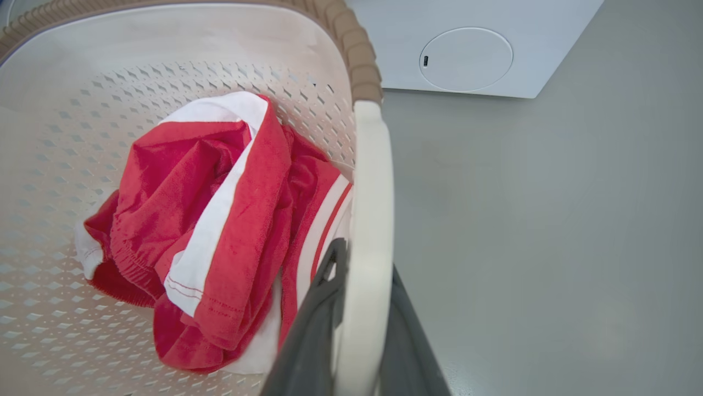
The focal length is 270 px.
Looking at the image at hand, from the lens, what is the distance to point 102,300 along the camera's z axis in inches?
7.76

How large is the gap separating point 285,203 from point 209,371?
114mm

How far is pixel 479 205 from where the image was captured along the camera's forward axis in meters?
0.21

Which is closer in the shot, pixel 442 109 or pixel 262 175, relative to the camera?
pixel 262 175

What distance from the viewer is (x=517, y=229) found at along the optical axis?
0.20m

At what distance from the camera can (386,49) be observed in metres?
0.20

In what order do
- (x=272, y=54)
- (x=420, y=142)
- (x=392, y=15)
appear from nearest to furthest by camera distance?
(x=272, y=54), (x=392, y=15), (x=420, y=142)

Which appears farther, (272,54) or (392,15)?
(392,15)

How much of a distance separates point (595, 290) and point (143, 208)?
29.7 centimetres

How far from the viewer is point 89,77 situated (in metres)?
0.16

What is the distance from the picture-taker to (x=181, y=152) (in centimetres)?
17.5

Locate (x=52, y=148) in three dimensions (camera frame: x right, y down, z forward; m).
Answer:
(-0.215, -0.036, 0.183)

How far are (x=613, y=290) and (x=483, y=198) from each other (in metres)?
0.10

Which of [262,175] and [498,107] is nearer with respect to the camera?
[262,175]

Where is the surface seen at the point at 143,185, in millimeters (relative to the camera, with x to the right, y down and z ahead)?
(-130, -8, 165)

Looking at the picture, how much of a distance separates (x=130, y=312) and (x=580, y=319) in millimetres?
325

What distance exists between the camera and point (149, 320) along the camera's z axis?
0.20m

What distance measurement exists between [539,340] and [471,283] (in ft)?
0.18

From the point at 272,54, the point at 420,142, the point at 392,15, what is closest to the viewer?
the point at 272,54

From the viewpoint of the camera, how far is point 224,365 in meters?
0.16

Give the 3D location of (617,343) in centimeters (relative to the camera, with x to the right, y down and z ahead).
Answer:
(17.4, 9.6, 16.7)

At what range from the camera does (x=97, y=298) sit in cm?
19.7

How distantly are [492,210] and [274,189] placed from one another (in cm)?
16.2
